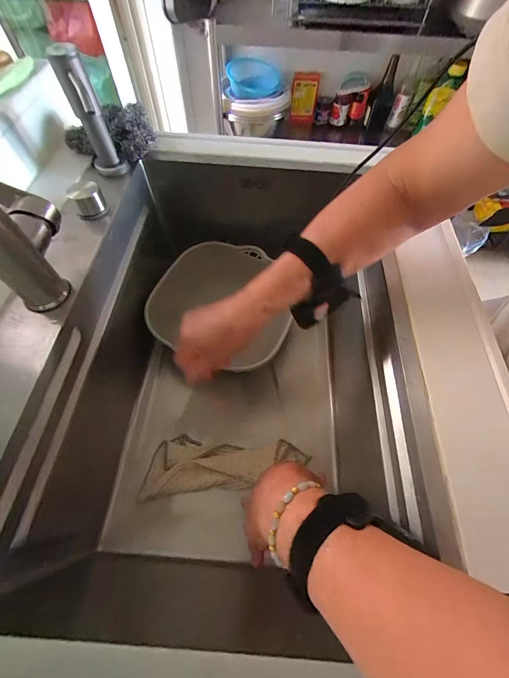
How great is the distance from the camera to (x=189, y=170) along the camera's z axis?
1.542ft

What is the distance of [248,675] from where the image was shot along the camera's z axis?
183 millimetres

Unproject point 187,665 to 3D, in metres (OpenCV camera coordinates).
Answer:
(-0.043, 0.211, 0.184)

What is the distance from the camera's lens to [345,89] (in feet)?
3.859

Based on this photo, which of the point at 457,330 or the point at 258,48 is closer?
the point at 457,330

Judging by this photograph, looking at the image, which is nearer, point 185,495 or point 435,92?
point 185,495

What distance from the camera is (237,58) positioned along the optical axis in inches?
40.31

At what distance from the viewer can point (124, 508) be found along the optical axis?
0.407 m

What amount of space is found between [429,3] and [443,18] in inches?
2.55

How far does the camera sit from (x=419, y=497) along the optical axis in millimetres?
251

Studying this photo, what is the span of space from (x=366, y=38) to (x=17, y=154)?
114.3 centimetres

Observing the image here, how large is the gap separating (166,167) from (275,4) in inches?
43.22

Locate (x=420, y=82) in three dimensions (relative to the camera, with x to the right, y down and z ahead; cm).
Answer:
(69.1, -106.6, 119.0)

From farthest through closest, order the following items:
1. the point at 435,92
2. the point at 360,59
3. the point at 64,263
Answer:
1. the point at 435,92
2. the point at 360,59
3. the point at 64,263

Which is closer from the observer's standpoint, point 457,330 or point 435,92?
point 457,330

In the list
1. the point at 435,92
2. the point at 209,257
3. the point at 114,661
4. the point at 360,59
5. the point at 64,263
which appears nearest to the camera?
the point at 114,661

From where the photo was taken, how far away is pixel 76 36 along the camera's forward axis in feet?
3.325

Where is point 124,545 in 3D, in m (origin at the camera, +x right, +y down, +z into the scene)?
(-0.174, 0.278, 0.384)

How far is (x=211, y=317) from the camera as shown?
30.3 centimetres

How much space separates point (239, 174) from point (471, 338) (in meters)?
0.408

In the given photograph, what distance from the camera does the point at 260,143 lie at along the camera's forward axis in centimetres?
48.1

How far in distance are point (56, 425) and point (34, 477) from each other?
53 mm

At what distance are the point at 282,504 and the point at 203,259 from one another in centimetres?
45.2
